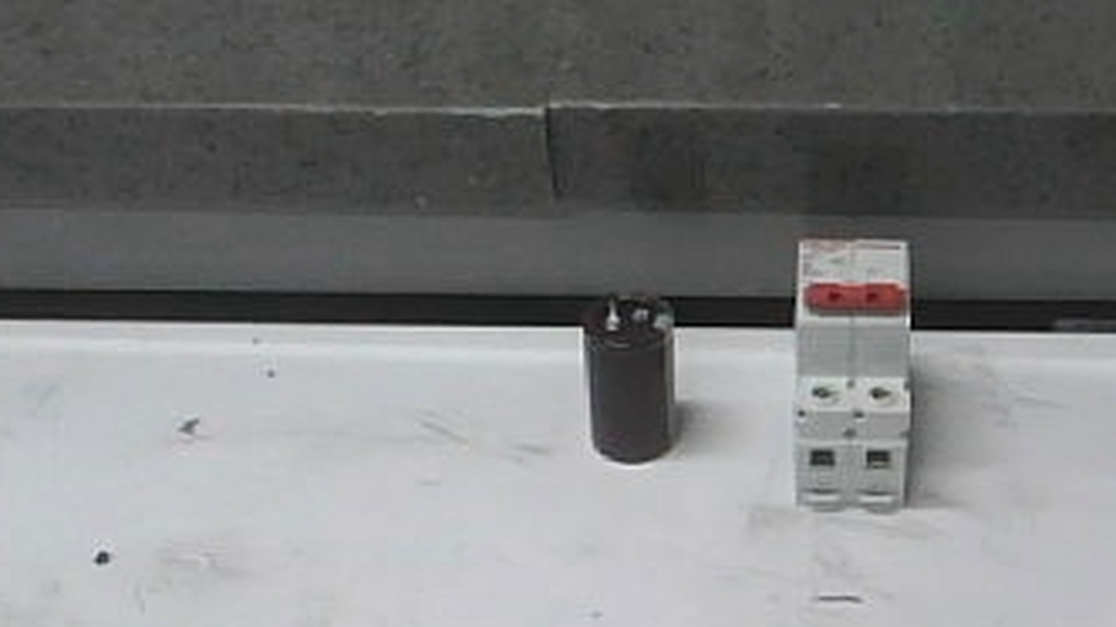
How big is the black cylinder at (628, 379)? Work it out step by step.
Real span ≈ 5.6 cm
Endpoints: (628, 298), (628, 463)
Span in the image = 463 - 298 = 165 px
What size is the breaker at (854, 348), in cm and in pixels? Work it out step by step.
Real span ≈ 8.3 cm
Endpoints: (854, 241), (854, 503)
Span in the image = 503 - 241 = 262 px
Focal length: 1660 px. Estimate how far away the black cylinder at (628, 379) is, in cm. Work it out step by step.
Distance from the camera = focal length * real span / span in the image = 1660 * 5.6 / 165 = 56.3 cm
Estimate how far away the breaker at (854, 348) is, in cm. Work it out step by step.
Distance from the camera = focal length * real span / span in the image = 1660 * 8.3 / 262 = 52.6 cm
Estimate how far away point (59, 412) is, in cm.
58.4
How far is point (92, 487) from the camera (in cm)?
55.2
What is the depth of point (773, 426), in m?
0.564
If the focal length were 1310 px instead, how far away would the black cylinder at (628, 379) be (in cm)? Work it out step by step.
Distance from the camera = focal length * real span / span in the image = 1310 * 5.6 / 165 = 44.5 cm
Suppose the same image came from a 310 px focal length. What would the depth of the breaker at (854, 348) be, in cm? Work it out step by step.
Distance from the camera = focal length * real span / span in the image = 310 * 8.3 / 262 = 9.8 cm
